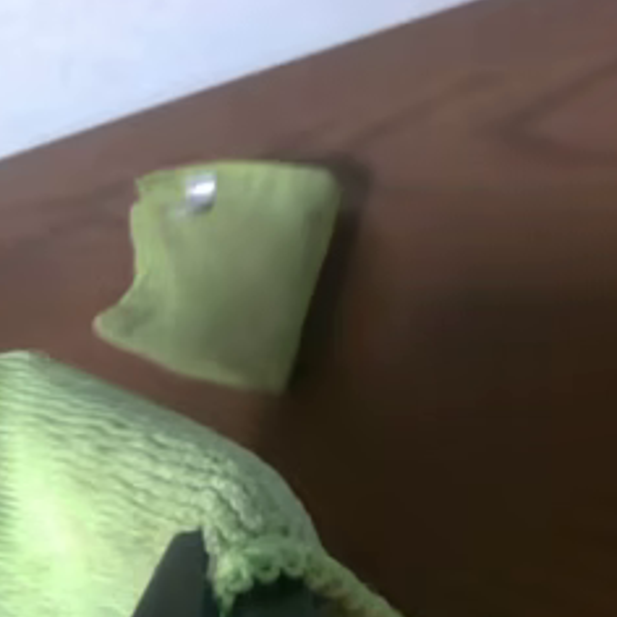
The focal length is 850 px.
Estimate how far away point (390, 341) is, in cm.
43.0
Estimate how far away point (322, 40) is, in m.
0.632
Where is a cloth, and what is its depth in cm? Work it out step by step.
Pixel: (231, 244)
Edges: (184, 375), (248, 162)
Span in the image = √((248 - 184)² + (375 - 162)²) = 222 px
Actual span ≈ 13.0 cm
Depth = focal length × actual span / span in the image = 850 × 13.0 / 222 = 49.8 cm
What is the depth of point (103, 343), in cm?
62.3
